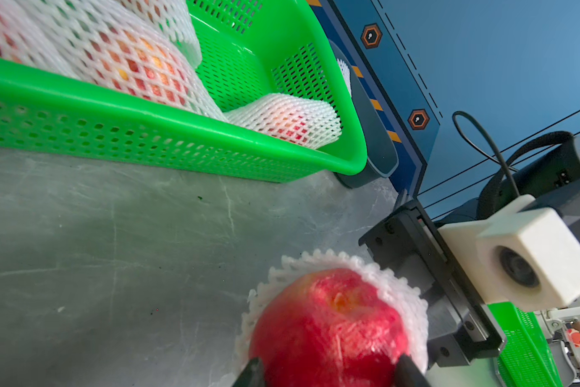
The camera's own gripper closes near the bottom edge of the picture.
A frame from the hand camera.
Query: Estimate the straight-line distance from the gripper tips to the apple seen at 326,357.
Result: 1.6 centimetres
